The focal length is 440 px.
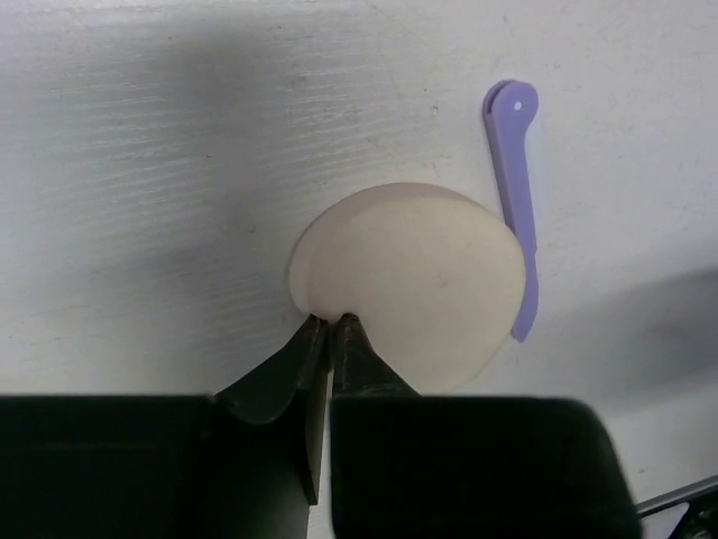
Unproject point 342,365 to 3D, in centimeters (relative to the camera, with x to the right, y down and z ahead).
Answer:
(-0.2, 2.0, 9.8)

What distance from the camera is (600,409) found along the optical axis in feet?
0.77

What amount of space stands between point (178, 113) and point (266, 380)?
0.07m

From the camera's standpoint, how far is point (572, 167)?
15.1 cm

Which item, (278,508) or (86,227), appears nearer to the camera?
(278,508)

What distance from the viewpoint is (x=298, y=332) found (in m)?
0.12

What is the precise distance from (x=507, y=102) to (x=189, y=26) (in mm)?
89

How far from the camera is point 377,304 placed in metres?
0.14

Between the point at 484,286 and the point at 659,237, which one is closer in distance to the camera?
the point at 484,286

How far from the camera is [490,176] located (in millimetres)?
143

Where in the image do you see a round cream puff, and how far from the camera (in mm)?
(415, 281), 143 mm

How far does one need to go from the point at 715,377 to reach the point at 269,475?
29.4 centimetres

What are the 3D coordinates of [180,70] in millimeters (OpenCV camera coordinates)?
(-41, -49, 106)

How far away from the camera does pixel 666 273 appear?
7.58 inches

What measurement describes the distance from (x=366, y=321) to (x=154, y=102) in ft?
0.29

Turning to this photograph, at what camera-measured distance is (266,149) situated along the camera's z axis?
0.396 ft

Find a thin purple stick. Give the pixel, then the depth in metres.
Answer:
(516, 202), 0.149 metres

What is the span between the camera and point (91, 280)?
12.5 centimetres

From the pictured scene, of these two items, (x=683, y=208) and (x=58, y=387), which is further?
(x=683, y=208)
